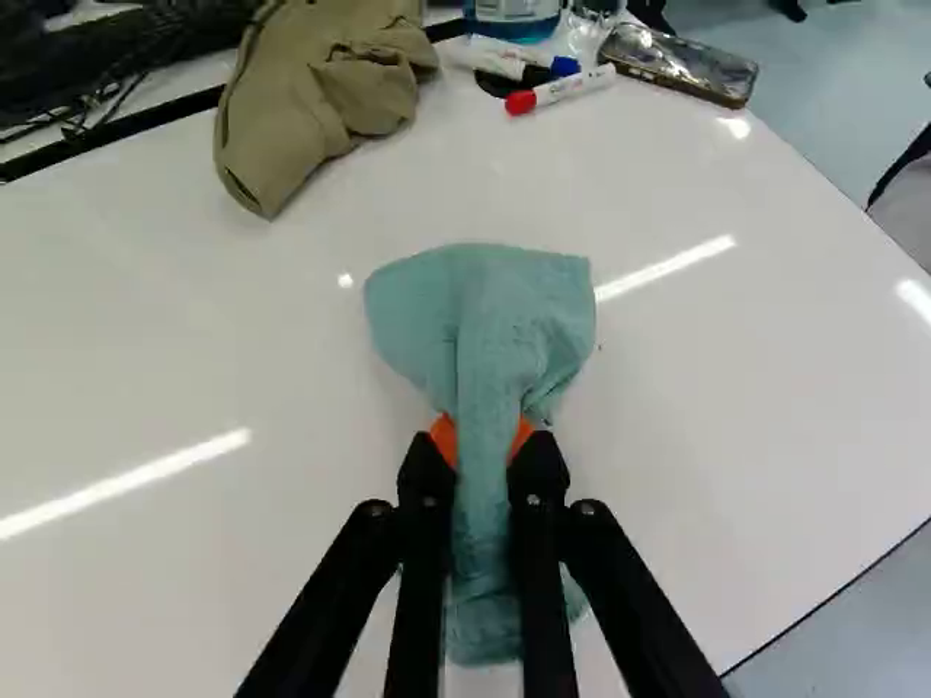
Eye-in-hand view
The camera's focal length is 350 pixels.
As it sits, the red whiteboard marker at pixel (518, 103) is 0.017 m tall.
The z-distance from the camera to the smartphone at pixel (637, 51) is 0.366 m.
